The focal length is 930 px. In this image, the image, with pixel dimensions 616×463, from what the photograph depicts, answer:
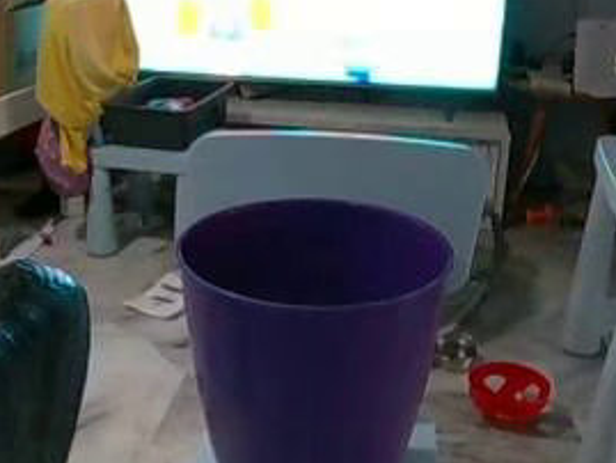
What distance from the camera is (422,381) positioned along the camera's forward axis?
0.884 m

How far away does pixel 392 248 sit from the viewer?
0.998 metres

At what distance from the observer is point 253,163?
3.652 feet

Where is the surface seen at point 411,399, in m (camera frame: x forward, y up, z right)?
(0.880, -0.160, 0.097)

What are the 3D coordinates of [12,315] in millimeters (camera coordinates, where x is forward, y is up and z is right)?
(84, -8, -27)

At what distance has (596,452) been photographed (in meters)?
1.483

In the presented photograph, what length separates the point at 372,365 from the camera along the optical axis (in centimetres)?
83.5

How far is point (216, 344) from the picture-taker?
33.61 inches

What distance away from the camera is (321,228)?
3.358 feet

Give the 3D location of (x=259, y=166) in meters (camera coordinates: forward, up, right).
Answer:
(1.113, 0.079, -0.059)

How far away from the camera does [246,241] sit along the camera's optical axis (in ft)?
3.296

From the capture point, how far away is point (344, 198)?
1.114 m
